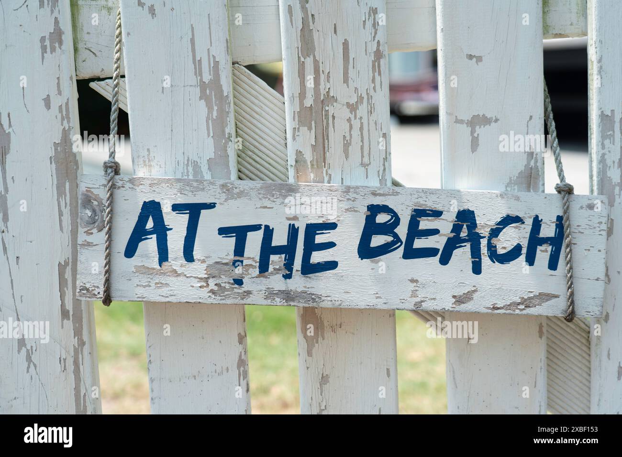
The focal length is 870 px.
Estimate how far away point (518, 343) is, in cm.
80.5
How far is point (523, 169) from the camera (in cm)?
77.6
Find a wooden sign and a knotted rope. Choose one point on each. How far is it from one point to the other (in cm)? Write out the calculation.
Wooden sign: at (342, 246), depth ~ 75.4 cm
Knotted rope: at (111, 169), depth ~ 75.4 cm
Gap in the image plane ~ 21.1 cm
Depth gap = 75.4 - 75.4 = 0.0 cm
Straight-line distance = sqrt(gap in the image plane**2 + depth gap**2) = sqrt(21.1**2 + 0.0**2) = 21.1 cm
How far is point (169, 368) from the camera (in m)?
0.811
